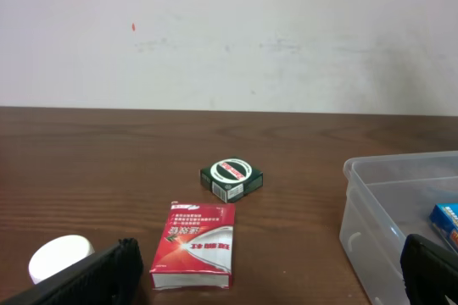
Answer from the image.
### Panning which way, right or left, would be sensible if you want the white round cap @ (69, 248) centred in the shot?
left

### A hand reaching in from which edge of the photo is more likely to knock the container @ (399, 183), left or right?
right

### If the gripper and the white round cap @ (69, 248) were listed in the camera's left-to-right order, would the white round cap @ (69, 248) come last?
no

